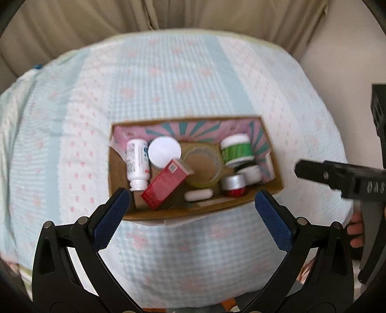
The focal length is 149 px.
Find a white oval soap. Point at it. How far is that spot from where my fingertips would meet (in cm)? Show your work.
Where the fingertips would meet: pixel (193, 188), depth ≈ 13.1 cm
White oval soap: pixel (198, 194), depth ≈ 27.8 cm
Ahead = object depth - fingertip depth = 27.8 - 13.1 = 14.7 cm
Right of the fingertips ≈ 0.9 cm
Down from the fingertips ≈ 5.3 cm
Total distance = √(ahead² + right² + down²) = √(14.7² + 0.9² + 5.3²) = 15.7 cm
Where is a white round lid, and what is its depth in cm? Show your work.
Pixel: (164, 151)
Edge pixels: (149, 158), (178, 142)
Apparent size = √((178 - 149)² + (158 - 142)²) = 33 px
Real size ≈ 6.5 cm
Depth = focal length × real size / apparent size = 149 × 6.5 / 33 = 29.3 cm
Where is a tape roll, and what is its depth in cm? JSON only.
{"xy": [202, 169], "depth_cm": 31.0}
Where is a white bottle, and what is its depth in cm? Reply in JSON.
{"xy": [136, 165], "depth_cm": 26.2}
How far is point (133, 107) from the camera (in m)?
0.36
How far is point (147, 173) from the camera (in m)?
0.27
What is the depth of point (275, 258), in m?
0.25
